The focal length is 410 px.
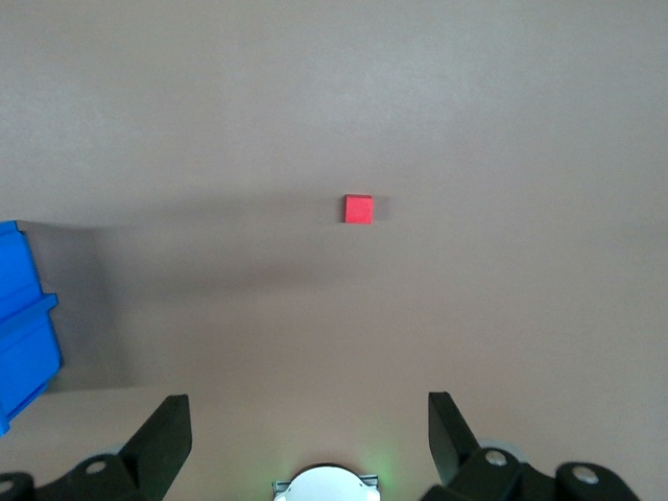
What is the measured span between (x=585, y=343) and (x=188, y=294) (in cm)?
63.5

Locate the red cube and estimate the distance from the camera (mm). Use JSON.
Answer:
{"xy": [358, 208], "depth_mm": 548}

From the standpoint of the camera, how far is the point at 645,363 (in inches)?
26.11

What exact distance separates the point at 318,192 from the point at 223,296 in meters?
0.215

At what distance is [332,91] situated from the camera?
536mm

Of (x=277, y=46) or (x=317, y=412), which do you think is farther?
(x=317, y=412)

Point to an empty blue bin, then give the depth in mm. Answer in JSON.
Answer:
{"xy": [21, 323], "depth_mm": 545}

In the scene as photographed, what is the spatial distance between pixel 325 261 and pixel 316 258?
0.013 meters

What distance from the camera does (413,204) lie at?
1.908 feet

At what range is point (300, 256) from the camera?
60.0 centimetres

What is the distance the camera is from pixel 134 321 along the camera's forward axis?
623mm

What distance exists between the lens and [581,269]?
0.614 m

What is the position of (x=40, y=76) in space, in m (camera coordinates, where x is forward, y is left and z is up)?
(0.523, 0.387, 0.229)

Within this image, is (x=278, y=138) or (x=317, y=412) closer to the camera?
(x=278, y=138)

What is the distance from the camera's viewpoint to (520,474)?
98 mm

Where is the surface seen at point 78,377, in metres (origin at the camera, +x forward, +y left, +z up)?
(0.650, 0.418, -0.204)

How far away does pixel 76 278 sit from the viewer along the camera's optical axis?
601 millimetres

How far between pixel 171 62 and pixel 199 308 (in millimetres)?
348
